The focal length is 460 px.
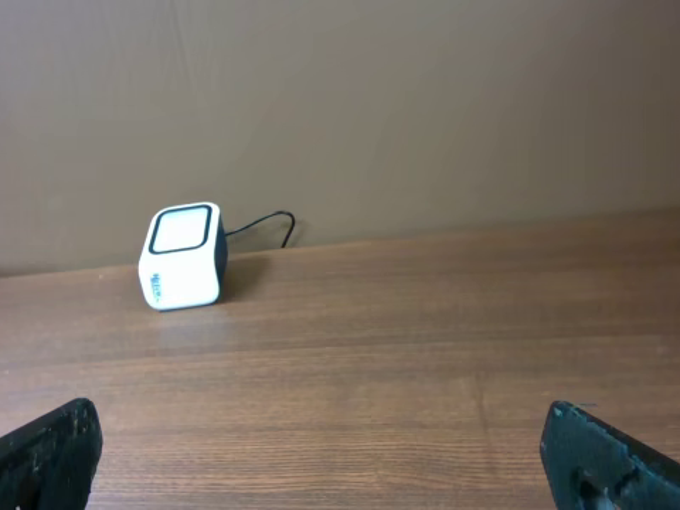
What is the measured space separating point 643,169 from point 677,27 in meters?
0.160

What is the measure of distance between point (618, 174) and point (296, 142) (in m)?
0.411

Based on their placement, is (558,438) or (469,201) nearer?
(558,438)

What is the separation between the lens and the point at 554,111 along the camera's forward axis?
0.562m

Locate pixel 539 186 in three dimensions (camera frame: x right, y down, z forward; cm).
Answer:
(25.7, -8.9, 60.5)

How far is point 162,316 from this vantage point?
0.517 metres

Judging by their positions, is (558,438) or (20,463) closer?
(20,463)

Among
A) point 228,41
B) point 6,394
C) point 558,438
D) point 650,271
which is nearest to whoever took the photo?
point 558,438

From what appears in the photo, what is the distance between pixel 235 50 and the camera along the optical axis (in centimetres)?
55.1

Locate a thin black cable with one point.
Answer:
(261,218)

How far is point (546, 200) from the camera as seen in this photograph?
2.006 feet

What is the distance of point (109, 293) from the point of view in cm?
58.8

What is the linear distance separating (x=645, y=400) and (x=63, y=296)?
645mm

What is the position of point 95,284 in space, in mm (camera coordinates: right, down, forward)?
(-339, 40, 621)

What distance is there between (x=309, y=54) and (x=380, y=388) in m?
0.397

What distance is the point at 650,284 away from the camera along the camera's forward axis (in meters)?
0.457

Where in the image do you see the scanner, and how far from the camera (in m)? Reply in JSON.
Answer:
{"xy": [180, 255], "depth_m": 0.511}

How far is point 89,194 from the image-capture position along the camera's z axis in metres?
0.642

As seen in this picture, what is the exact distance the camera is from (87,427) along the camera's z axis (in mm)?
88
